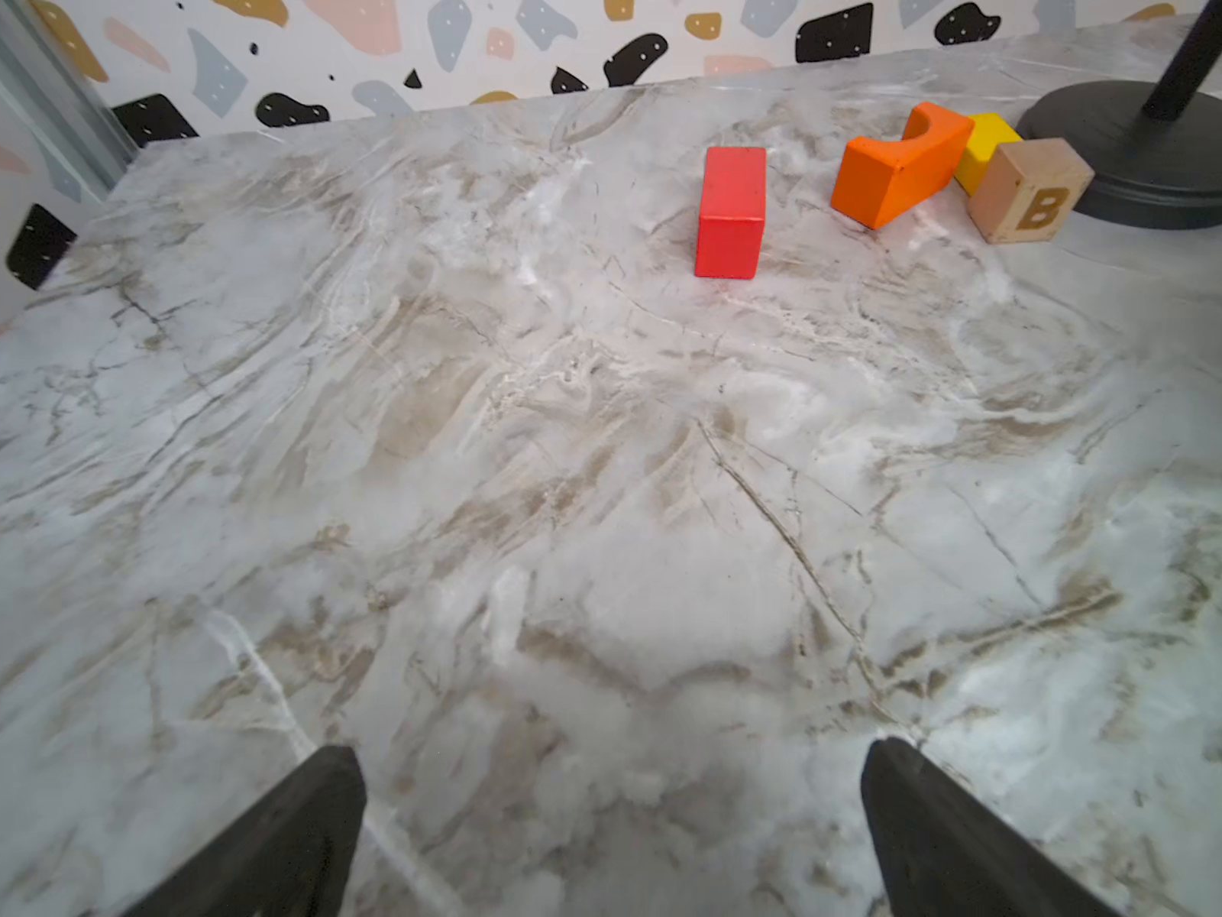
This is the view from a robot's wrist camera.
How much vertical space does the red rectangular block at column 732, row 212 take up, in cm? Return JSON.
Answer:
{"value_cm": 3.0}
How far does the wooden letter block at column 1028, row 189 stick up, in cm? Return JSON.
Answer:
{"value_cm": 3.1}
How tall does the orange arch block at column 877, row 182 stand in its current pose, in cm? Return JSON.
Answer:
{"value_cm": 3.1}
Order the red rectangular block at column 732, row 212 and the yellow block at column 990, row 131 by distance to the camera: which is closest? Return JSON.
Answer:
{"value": "red rectangular block"}
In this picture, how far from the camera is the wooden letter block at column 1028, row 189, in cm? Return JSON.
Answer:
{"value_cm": 22.3}
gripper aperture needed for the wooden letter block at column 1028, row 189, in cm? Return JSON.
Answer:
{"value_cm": 4.0}
